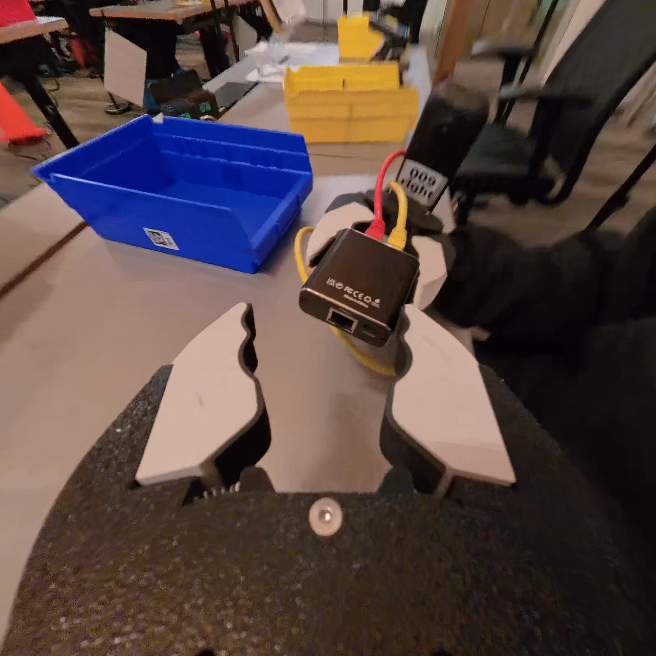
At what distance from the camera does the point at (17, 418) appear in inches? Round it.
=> 10
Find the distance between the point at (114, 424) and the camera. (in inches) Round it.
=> 3
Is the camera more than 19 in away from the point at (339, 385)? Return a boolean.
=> False
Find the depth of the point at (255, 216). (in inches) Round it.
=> 18
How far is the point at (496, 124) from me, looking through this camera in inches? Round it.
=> 50
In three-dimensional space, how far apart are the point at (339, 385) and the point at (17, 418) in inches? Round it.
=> 12
